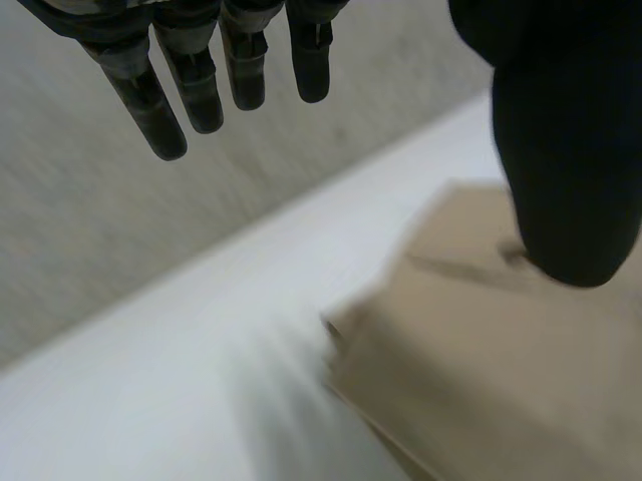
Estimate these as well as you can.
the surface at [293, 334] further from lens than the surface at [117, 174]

Nope

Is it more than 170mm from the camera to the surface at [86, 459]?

Yep

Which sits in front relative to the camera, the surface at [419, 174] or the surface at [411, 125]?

That would be the surface at [419, 174].

